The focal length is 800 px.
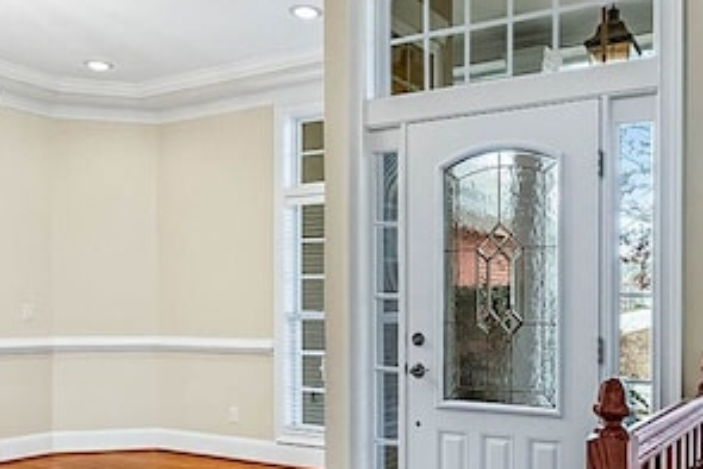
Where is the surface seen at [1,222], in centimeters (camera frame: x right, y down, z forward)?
(-250, -5, 642)

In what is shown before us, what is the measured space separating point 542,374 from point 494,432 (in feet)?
1.07

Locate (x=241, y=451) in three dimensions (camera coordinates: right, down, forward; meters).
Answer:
(-0.81, 1.65, 6.14)

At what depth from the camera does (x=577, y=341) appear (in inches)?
120

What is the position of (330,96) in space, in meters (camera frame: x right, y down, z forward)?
(-0.08, -0.63, 3.86)

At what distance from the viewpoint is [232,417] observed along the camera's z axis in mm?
6258

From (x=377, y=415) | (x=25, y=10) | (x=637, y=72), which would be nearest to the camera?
(x=637, y=72)

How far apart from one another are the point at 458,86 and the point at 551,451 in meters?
1.59

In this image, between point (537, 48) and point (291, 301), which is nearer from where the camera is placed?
point (537, 48)

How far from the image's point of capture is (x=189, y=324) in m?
6.57

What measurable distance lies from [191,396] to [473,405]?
370cm

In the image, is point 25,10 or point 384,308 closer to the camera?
point 384,308

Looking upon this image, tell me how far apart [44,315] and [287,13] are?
10.5ft

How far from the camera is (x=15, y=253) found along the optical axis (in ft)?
21.3

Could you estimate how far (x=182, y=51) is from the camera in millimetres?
5859

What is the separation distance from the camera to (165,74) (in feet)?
21.0

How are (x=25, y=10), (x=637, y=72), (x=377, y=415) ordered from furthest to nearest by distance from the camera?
(x=25, y=10), (x=377, y=415), (x=637, y=72)

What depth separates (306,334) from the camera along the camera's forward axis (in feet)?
19.5

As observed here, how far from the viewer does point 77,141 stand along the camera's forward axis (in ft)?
22.4

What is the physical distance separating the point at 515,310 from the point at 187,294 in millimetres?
3875

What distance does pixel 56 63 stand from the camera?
623cm

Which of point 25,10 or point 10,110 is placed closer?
point 25,10

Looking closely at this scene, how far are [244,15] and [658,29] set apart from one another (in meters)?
2.90
